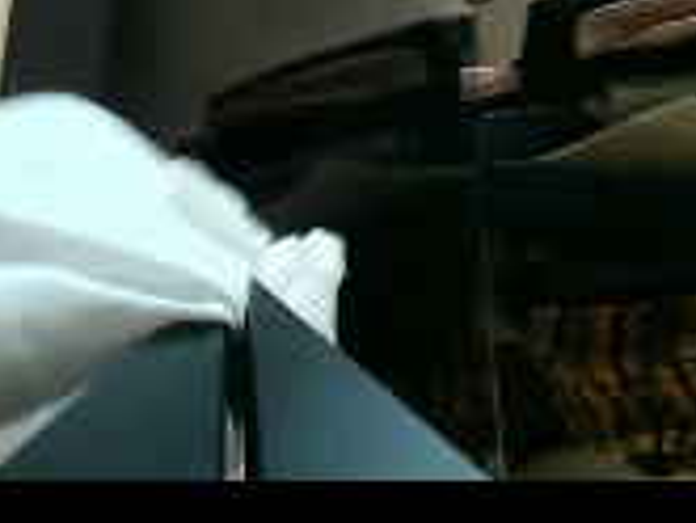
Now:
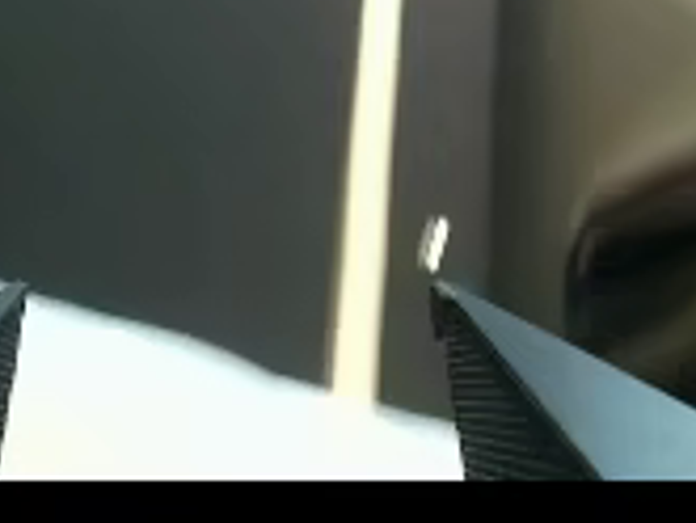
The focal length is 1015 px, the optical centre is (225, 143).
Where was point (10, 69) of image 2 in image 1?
out of view
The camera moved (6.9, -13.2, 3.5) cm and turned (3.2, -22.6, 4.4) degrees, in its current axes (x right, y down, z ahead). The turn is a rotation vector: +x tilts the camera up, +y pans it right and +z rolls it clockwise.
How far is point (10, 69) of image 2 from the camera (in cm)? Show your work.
Same point in image 1: out of view, so can't triangulate
Depth ≈ 42.0 cm
